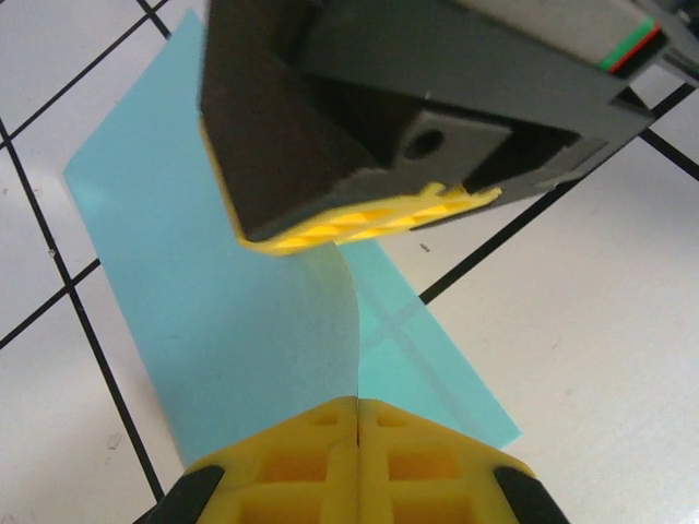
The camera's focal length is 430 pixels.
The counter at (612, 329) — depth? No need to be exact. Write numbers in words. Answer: five inches
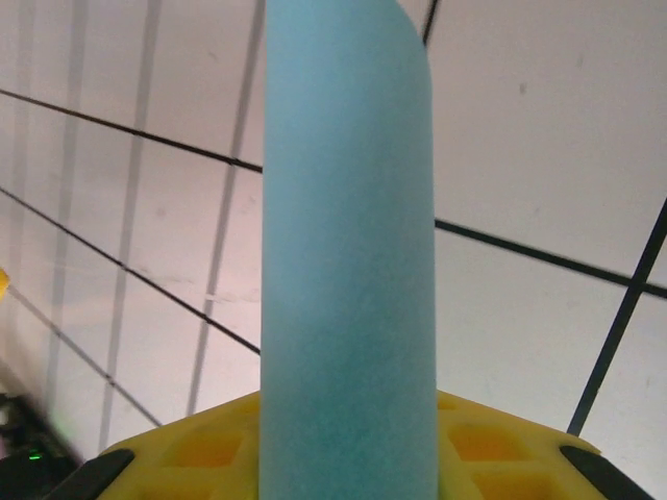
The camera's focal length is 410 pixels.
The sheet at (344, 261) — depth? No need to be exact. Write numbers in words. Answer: two inches
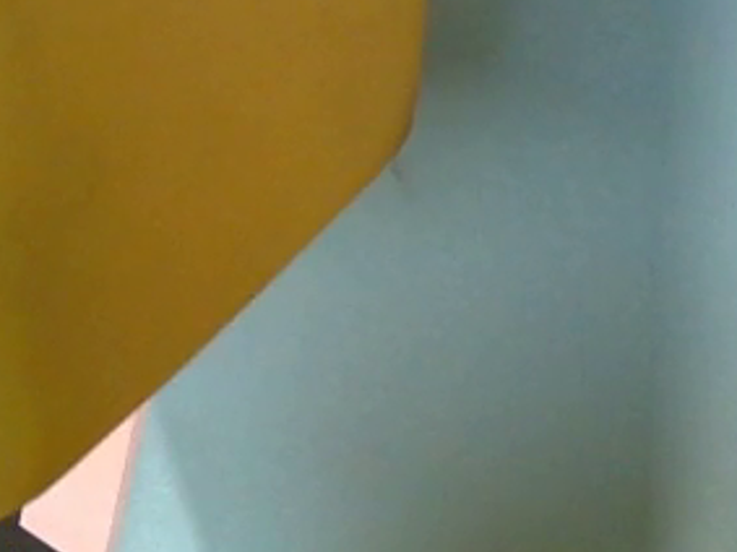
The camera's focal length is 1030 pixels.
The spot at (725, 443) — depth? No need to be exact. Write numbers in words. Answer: three inches
